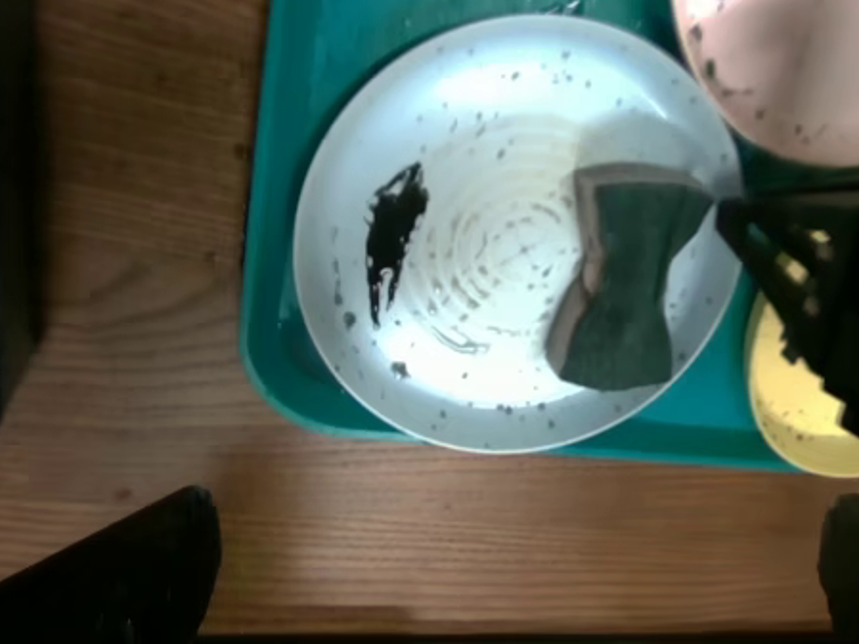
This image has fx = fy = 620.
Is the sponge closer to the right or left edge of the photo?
Right

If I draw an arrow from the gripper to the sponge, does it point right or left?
Right

